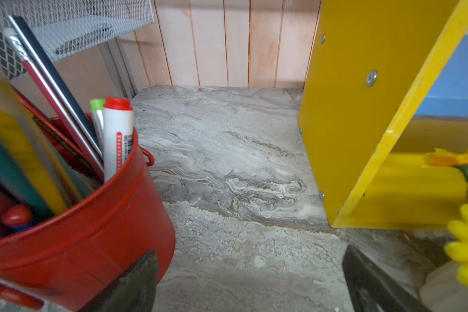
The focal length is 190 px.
1. am i left of the marker located at (x=118, y=113)
1. No
2. Yes
1. No
2. How far is the marker located at (x=118, y=113) in front of your fingers, counting only the gripper's forward direction?
1. 5 cm
2. 7 cm
1. 5 cm
3. Seen from my wrist camera, is the marker located at (x=118, y=113) above or below my line, and how far?
1. up: 6 cm
2. down: 6 cm
1. up: 6 cm
